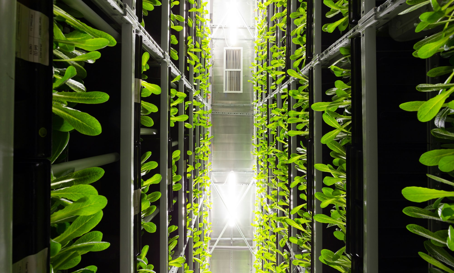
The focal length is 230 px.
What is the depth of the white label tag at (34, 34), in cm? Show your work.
Edge pixels: (17, 2), (47, 65)
True size: about 14.8 cm
Apparent size = sqrt((47 - 17)^2 + (65 - 2)^2) = 70 px
Depth = focal length * true size / apparent size = 230 * 14.8 / 70 = 48.6 cm
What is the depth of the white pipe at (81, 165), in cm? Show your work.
Edge pixels: (52, 171), (119, 157)
True size: about 26.1 cm
Apparent size = sqrt((119 - 52)^2 + (171 - 157)^2) = 68 px
Depth = focal length * true size / apparent size = 230 * 26.1 / 68 = 88.3 cm
